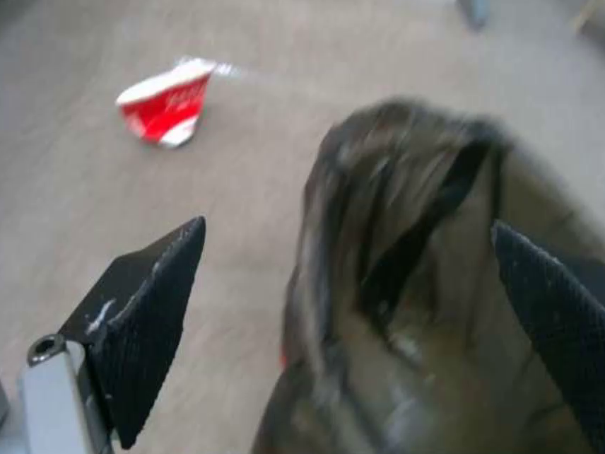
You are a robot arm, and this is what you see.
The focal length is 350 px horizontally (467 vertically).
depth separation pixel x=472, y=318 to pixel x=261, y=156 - 25.4 cm.
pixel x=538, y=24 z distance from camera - 115.1 cm.
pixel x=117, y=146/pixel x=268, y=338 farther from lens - Pixel x=117, y=146.
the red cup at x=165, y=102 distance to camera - 56.6 cm.
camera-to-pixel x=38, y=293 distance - 42.7 cm.
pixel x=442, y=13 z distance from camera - 106.5 cm.
